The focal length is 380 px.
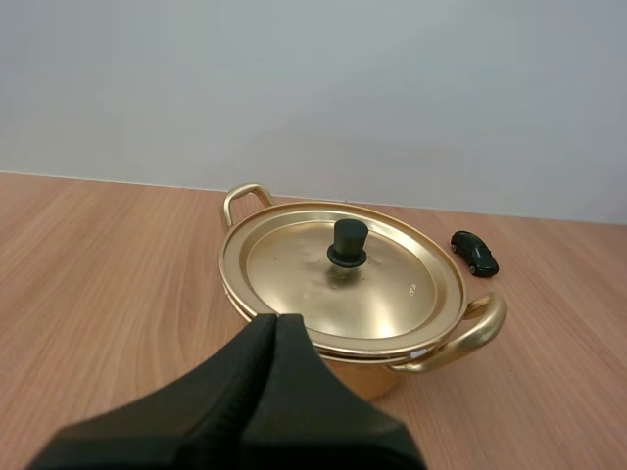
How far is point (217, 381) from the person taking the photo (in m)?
0.074

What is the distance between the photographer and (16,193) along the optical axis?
0.410 meters

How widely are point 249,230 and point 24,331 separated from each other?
171 millimetres

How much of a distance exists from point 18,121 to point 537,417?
0.569m

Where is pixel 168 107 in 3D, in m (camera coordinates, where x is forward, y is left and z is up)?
(0.425, 0.171, 0.143)

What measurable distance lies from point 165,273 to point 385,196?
0.301 m

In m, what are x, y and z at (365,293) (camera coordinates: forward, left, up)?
(0.235, -0.028, -0.036)

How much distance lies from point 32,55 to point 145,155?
0.456 feet

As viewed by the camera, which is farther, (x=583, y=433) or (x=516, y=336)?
(x=516, y=336)

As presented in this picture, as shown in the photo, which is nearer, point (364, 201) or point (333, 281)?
point (333, 281)

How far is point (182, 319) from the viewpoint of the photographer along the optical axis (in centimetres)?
29.3

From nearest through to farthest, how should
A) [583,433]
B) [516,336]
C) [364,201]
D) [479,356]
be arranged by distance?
1. [583,433]
2. [479,356]
3. [516,336]
4. [364,201]

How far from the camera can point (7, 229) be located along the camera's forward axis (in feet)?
1.163

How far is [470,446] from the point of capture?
9.42 inches

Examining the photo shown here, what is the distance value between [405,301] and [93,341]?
0.216 meters

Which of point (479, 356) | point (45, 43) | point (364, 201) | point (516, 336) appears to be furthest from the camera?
point (364, 201)

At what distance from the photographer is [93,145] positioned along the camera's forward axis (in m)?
0.439

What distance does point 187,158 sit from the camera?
459mm

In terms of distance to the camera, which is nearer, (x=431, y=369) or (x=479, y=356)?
(x=431, y=369)

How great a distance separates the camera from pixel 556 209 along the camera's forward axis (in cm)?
55.6

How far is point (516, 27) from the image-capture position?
0.416 meters

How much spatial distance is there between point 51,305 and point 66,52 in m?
0.266

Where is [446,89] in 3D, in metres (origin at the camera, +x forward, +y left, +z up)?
(0.445, -0.147, 0.170)
